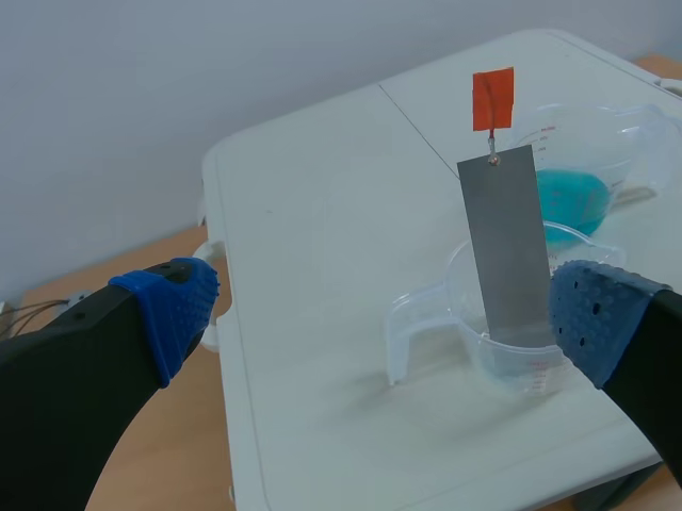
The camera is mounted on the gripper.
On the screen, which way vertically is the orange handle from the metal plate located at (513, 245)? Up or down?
Up

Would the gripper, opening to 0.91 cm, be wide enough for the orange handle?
Nope

